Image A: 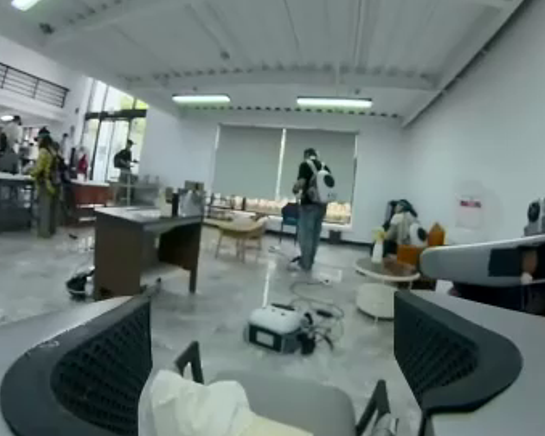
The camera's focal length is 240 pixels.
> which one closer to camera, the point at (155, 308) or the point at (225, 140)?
The point at (155, 308).
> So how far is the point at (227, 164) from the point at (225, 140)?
0.54 m.
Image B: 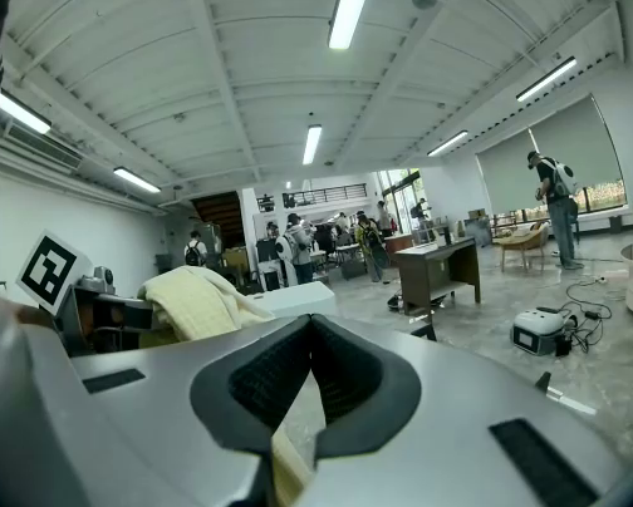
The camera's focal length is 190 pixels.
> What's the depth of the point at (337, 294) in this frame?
3.46 m.
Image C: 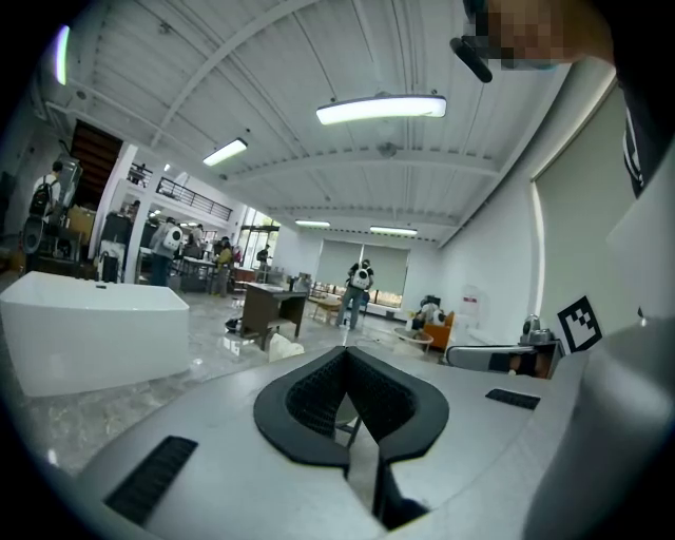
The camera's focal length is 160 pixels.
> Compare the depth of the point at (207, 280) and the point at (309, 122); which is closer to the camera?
The point at (309, 122).
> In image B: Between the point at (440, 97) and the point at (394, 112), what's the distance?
0.78 m.
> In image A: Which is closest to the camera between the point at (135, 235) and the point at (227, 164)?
The point at (135, 235).
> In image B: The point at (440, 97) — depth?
2.03 m.
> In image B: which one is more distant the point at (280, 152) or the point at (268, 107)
The point at (280, 152).
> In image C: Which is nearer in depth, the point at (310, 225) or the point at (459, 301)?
The point at (459, 301).
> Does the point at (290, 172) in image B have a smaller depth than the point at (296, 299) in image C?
No.
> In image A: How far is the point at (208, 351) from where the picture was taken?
1.46 m.
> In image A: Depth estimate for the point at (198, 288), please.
2.32 m.
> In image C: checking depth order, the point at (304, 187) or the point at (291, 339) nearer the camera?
The point at (291, 339).
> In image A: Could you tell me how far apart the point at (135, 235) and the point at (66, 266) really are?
1.40 m.
